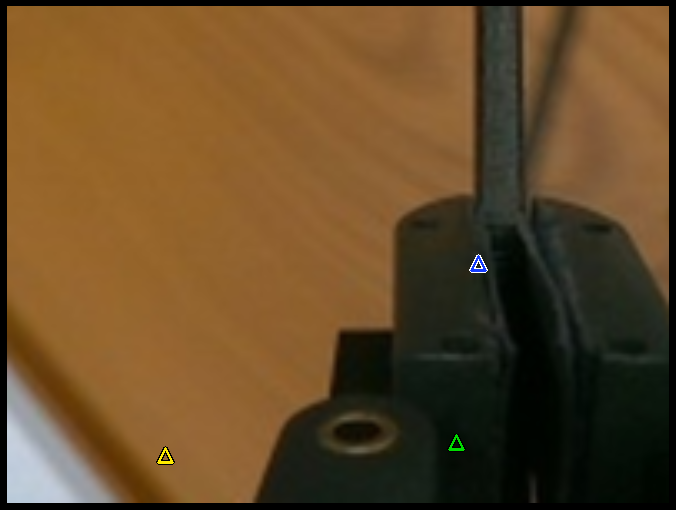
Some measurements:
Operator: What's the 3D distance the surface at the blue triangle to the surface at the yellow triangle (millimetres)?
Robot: around 138 millimeters
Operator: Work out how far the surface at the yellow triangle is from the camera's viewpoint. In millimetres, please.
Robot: around 212 millimeters
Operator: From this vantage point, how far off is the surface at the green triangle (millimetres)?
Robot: around 77 millimeters
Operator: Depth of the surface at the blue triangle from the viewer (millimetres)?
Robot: around 90 millimeters
